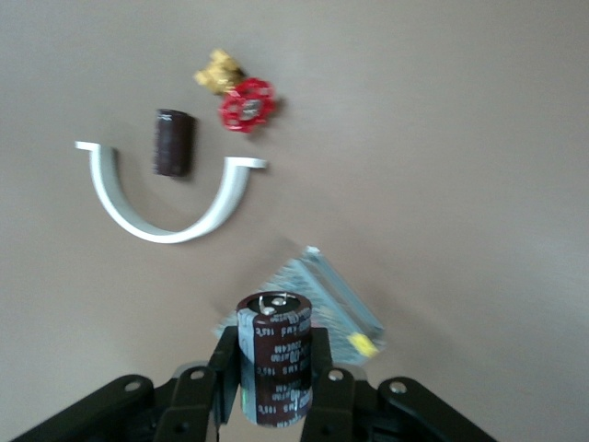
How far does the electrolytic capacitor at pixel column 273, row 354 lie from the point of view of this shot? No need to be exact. Somewhere near 132 mm.
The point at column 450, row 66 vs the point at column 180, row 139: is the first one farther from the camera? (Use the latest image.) No.
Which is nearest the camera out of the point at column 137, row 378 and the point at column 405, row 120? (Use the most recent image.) Looks like the point at column 137, row 378.
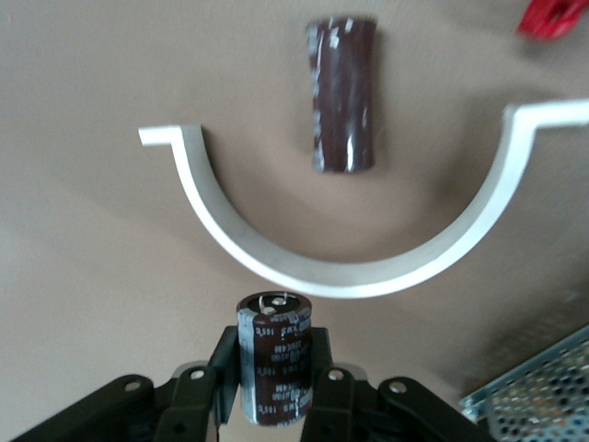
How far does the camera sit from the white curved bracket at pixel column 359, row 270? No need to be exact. Somewhere near 193 mm.
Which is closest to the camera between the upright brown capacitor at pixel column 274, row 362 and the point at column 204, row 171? The upright brown capacitor at pixel column 274, row 362 is the nearer one.
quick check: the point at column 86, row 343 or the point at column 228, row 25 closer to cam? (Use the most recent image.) That's the point at column 228, row 25.
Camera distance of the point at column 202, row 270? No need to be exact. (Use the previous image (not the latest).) I'd say 366 mm.
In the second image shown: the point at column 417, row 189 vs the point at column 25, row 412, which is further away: I'd go with the point at column 25, row 412.
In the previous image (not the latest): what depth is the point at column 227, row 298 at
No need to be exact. Estimated at 362 mm.
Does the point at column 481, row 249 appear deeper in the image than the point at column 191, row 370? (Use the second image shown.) Yes.
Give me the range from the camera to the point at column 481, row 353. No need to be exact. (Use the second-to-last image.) Roughly 302 mm from the viewpoint.
